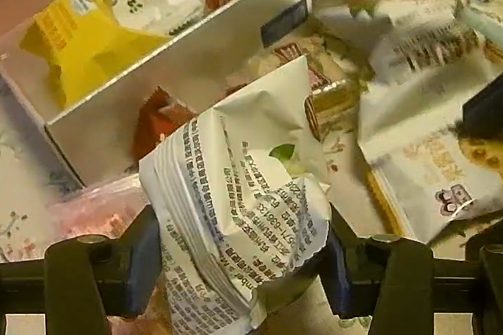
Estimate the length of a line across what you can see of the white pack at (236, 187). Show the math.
Physical span ≈ 6.3 cm
Endpoints: (219, 102), (263, 320)
Span in pixels = √((263 - 219)² + (320 - 102)²) = 222 px
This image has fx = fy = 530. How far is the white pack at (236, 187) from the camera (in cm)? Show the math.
Distance from the camera = focal length · physical span / span in pixels = 530 · 6.3 / 222 = 15.0 cm
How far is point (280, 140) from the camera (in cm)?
15.7
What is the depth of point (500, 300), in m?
0.072
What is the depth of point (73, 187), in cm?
24.9
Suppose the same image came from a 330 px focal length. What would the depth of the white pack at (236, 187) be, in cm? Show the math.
Distance from the camera = focal length · physical span / span in pixels = 330 · 6.3 / 222 = 9.4 cm
